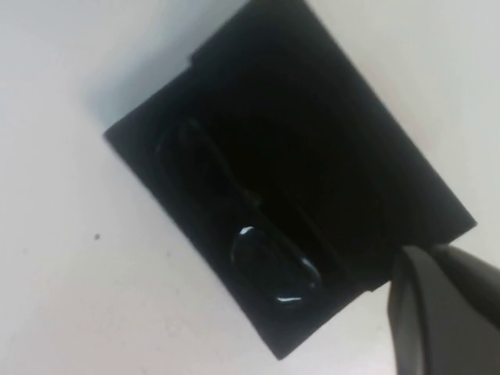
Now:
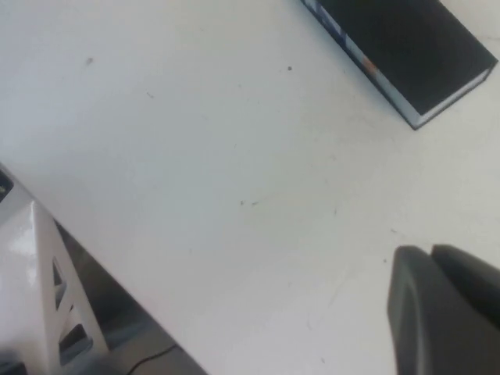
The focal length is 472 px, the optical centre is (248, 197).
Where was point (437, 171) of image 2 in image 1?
out of view
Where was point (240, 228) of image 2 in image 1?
out of view
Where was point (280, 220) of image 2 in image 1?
out of view
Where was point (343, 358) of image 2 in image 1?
out of view
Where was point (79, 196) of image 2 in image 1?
out of view
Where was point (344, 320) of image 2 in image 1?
out of view
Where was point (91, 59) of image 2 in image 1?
out of view
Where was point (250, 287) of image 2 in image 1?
out of view
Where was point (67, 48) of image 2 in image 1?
out of view
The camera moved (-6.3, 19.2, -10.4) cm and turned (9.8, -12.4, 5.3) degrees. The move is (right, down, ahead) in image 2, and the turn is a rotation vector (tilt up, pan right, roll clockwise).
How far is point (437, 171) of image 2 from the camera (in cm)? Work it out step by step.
In image 1: out of view, so can't triangulate
Estimated depth ~ 37.9 cm
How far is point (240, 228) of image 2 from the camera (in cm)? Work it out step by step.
In image 1: out of view, so can't triangulate
Estimated depth ~ 40.8 cm
